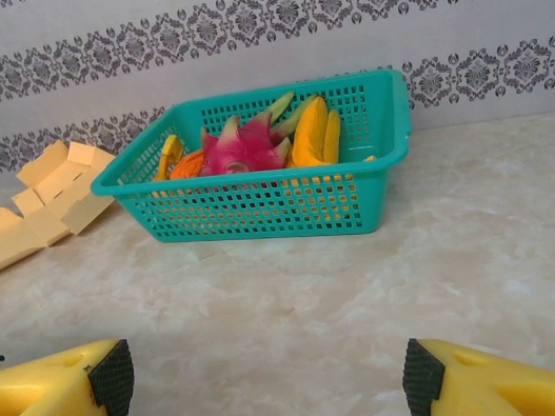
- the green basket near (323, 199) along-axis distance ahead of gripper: 0.31m.
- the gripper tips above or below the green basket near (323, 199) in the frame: Below.
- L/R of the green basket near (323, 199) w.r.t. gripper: Right.
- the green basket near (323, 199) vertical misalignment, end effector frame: 0.10m down.
